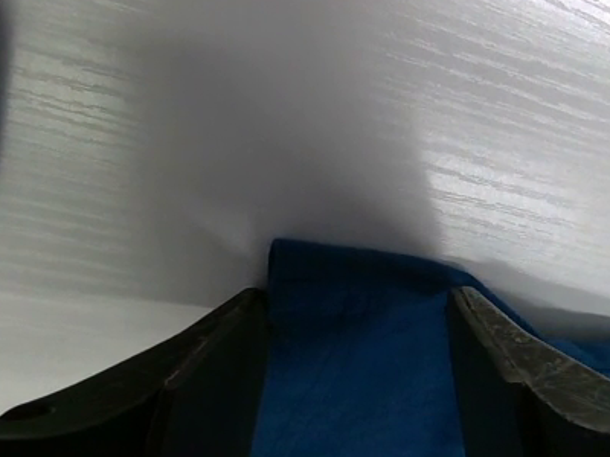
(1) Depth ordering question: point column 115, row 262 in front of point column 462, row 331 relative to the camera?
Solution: No.
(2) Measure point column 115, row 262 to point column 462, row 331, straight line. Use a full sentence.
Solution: Point column 115, row 262 and point column 462, row 331 are 81 millimeters apart.
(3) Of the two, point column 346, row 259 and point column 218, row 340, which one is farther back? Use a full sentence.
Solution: Of the two, point column 346, row 259 and point column 218, row 340, the farther is point column 346, row 259.
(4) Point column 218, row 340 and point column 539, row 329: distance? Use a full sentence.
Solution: The 3D distance between point column 218, row 340 and point column 539, row 329 comes to 105 millimeters.
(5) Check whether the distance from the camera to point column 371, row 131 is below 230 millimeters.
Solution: Yes.
